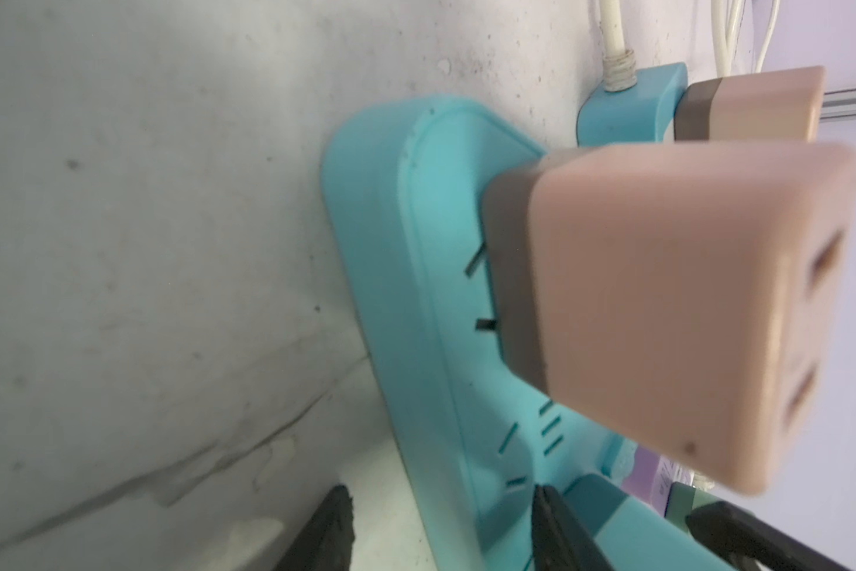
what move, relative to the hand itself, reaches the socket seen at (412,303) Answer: 0.5 cm to the left, 5.3 cm up and 0.0 cm back, relative to the hand.
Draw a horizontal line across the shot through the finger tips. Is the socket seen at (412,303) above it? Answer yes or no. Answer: Yes.
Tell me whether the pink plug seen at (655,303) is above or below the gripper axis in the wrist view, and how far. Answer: Looks like 6.4 cm up.
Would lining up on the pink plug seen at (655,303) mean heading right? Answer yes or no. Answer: Yes.
